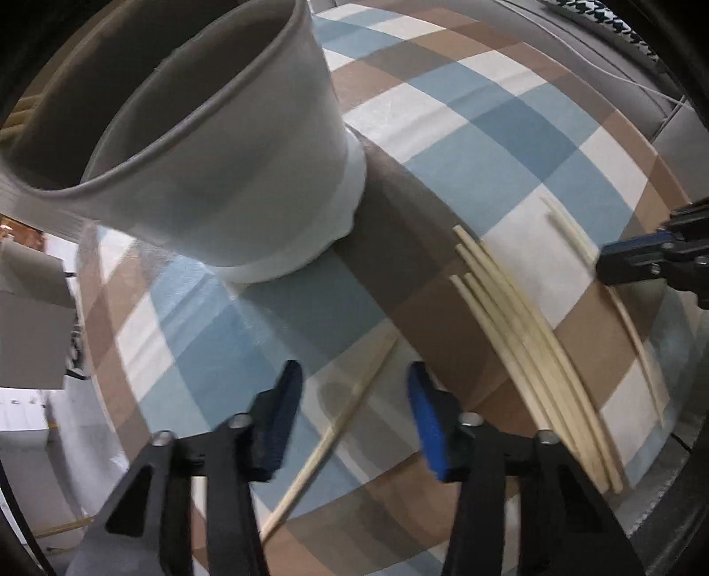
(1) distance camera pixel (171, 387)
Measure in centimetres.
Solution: Measured from the camera, pixel (171, 387) is 16.5 cm away.
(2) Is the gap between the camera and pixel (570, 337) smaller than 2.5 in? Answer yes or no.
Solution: no
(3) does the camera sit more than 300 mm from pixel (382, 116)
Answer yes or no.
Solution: no
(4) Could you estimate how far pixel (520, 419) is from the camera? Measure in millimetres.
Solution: The estimated depth of pixel (520, 419) from the camera is 123 mm.
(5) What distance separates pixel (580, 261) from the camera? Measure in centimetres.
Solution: In this image, the depth of pixel (580, 261) is roughly 13.0 cm.
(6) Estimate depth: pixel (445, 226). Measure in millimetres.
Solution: Along the camera's viewing axis, pixel (445, 226) is 149 mm out.
